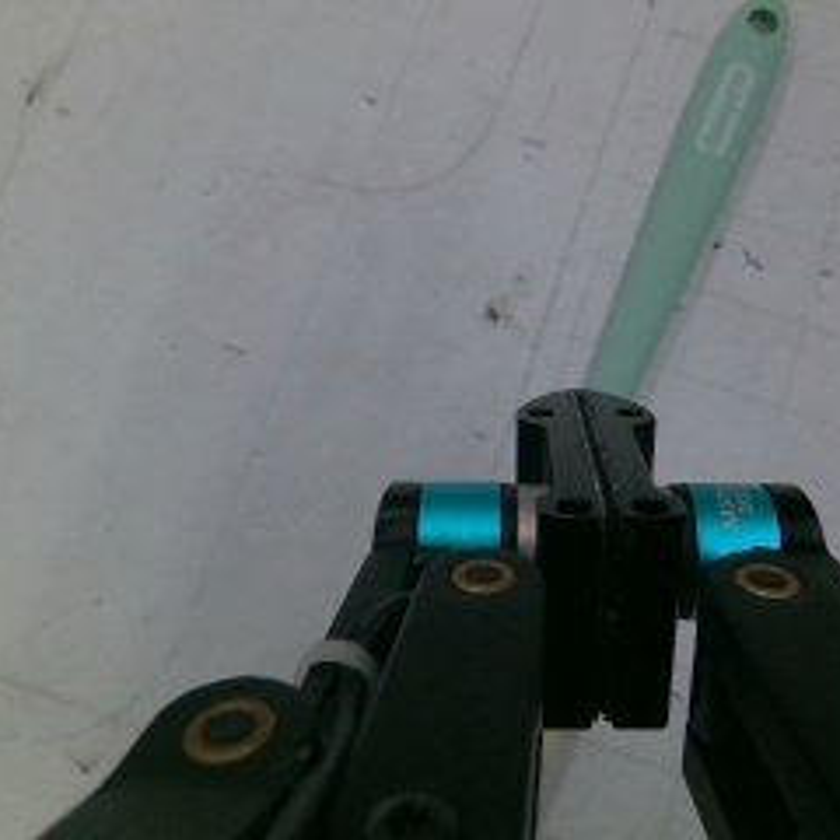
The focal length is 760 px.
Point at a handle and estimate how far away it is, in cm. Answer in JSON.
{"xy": [691, 211], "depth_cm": 16.4}
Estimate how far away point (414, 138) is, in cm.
17.4
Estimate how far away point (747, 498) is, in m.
0.079
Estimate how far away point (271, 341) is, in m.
0.166
